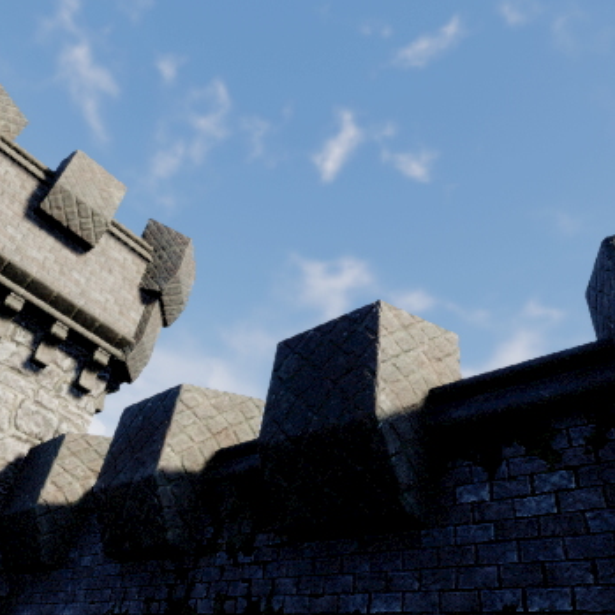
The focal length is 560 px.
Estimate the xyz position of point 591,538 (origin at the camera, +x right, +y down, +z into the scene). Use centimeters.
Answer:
(176, 145, 388)

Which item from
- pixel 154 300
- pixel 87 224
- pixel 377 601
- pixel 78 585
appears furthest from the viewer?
pixel 154 300

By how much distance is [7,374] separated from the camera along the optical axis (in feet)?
32.0

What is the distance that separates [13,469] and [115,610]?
397 cm

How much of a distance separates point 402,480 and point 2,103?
1074 cm

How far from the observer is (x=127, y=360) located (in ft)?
37.0

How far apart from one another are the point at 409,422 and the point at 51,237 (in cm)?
880

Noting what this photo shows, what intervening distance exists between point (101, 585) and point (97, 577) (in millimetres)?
195

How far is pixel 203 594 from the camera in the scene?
5791 millimetres

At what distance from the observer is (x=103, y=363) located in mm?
10993

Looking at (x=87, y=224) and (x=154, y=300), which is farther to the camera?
(x=154, y=300)

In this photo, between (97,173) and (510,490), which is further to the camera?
(97,173)

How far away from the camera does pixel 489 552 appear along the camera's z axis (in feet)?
13.9

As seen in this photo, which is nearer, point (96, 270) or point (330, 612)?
point (330, 612)

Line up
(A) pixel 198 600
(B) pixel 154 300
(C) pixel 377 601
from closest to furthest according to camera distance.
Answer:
(C) pixel 377 601 < (A) pixel 198 600 < (B) pixel 154 300

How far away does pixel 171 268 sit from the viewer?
12.6m

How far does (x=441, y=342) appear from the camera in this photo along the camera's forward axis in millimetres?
6045

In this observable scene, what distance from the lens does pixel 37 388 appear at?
398 inches

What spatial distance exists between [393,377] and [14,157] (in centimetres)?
950

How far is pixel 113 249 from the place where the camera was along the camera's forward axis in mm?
12006

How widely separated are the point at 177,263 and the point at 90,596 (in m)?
7.36

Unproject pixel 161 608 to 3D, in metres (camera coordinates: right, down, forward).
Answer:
(-1.62, 3.26, 6.08)

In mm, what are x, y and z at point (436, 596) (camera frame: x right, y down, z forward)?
(891, 2072, 4282)
